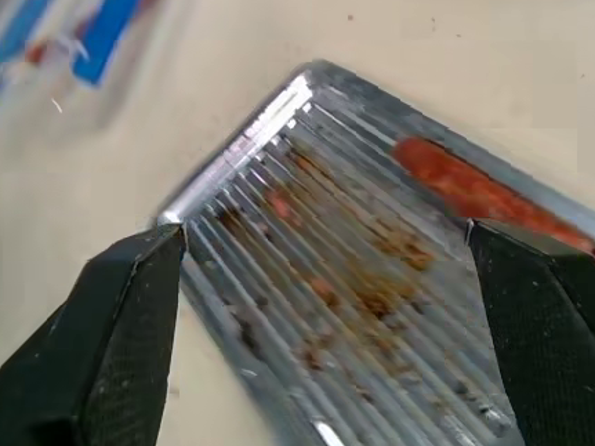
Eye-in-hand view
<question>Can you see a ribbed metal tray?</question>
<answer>Yes</answer>
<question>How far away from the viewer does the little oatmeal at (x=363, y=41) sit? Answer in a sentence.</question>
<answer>I don't see the little oatmeal anywhere in the frame.</answer>
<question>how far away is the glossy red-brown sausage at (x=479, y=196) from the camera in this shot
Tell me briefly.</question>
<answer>21.8 centimeters from the camera.</answer>
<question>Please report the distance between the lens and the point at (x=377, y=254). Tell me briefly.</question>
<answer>Somewhere near 23.3 centimeters.</answer>
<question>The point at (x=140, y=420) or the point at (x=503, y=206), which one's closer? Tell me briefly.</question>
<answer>the point at (x=140, y=420)</answer>
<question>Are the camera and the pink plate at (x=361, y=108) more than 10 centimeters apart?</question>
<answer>I can't spot any pink plate.</answer>
